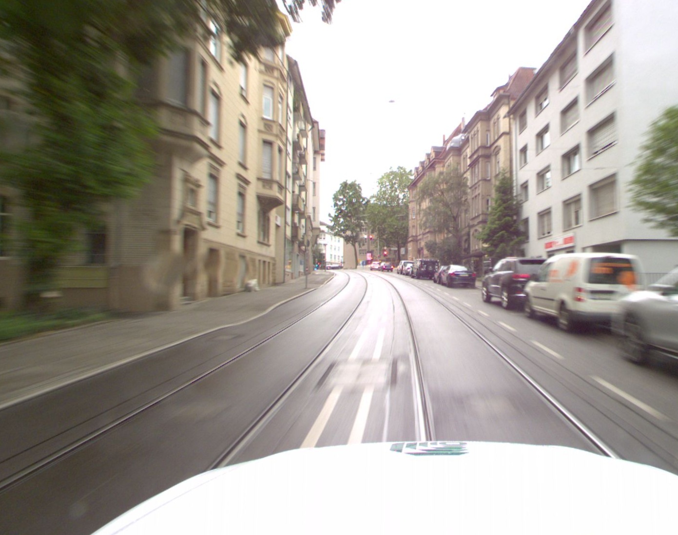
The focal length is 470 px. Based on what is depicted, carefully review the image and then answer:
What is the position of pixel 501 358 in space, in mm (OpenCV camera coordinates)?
(2688, 1480, 7446)

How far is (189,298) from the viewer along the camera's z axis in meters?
19.9

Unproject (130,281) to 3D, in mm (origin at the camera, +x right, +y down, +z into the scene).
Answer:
(-6957, 472, 17863)

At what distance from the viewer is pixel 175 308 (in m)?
18.0

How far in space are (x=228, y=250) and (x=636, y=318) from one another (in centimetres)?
1921

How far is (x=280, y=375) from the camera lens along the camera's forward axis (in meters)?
7.23

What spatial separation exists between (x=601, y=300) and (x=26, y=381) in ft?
33.4

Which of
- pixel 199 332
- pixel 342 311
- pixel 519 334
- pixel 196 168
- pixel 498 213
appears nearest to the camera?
pixel 519 334

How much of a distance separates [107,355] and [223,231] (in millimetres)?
13892

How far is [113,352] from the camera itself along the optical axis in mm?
9741

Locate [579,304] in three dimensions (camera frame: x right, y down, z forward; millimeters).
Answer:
(5242, 798, 9551)

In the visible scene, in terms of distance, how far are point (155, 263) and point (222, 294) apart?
493cm

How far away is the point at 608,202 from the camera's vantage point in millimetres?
21552

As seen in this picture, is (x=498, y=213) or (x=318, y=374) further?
(x=498, y=213)

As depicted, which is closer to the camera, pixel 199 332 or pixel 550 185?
pixel 199 332

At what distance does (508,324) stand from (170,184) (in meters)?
12.8

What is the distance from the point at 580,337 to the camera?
9271 millimetres

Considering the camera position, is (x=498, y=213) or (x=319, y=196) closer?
(x=498, y=213)

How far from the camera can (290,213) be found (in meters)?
39.2

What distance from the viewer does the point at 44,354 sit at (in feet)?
32.6

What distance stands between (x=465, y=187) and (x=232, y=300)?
37.6 meters

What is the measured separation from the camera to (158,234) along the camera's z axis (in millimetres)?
17869

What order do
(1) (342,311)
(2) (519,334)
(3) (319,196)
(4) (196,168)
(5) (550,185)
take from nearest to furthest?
(2) (519,334)
(1) (342,311)
(4) (196,168)
(5) (550,185)
(3) (319,196)
